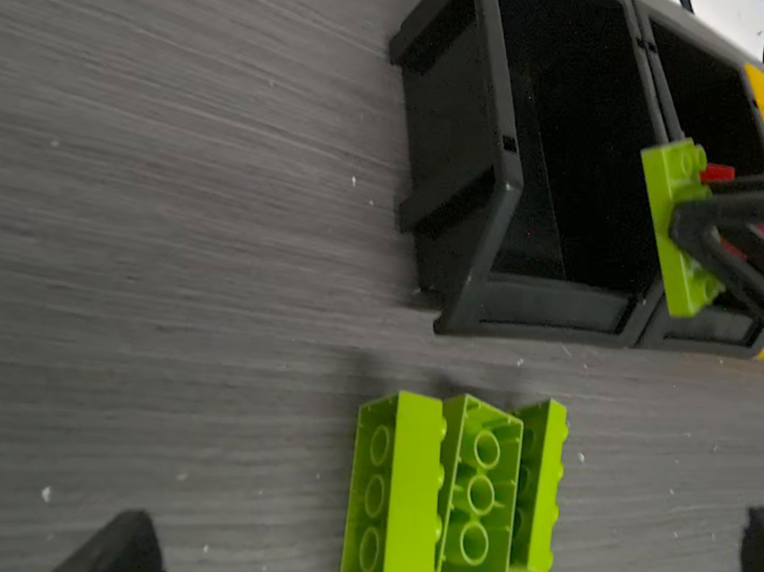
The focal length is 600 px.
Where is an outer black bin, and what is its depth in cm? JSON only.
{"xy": [532, 114], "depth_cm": 37.2}
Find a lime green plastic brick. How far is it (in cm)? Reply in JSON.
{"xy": [382, 570], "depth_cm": 19.0}
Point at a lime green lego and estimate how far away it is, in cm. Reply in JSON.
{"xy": [544, 417], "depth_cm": 25.5}
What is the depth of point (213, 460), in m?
0.202
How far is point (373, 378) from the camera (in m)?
0.248
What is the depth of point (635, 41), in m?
0.318
